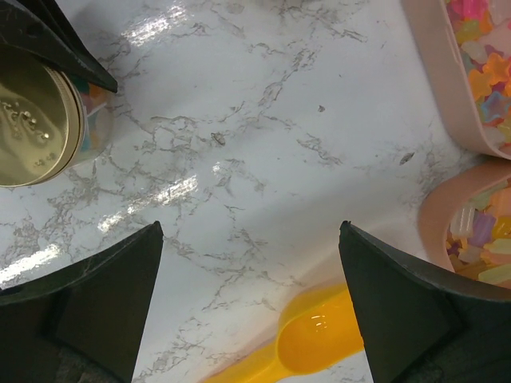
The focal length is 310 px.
Query: Is the target, the jar at (x=36, y=132), left or right of where the fingers are? Tell me briefly.
Result: I'm going with left.
Query: Measured only along the gripper's pointing direction, how far away from the fingertips is the jar at (x=36, y=132)? No need to be exact. Tell me briefly.
Result: 59 mm.
